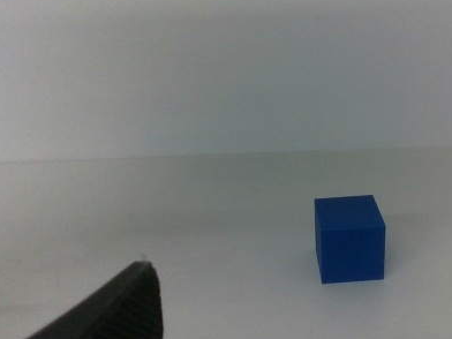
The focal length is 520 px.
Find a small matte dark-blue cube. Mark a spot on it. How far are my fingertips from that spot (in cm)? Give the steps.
Where the fingertips would meet: pixel (321, 300), depth ≈ 11.9 cm
Small matte dark-blue cube: pixel (349, 221), depth ≈ 39.7 cm
Ahead = object depth - fingertip depth = 39.7 - 11.9 = 27.8 cm
Right of the fingertips ≈ 3.7 cm
Down from the fingertips ≈ 1.5 cm
Distance = √(ahead² + right² + down²) = √(27.8² + 3.7² + 1.5²) = 28.1 cm
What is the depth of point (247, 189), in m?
0.573
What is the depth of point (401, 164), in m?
0.621
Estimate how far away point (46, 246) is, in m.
0.480
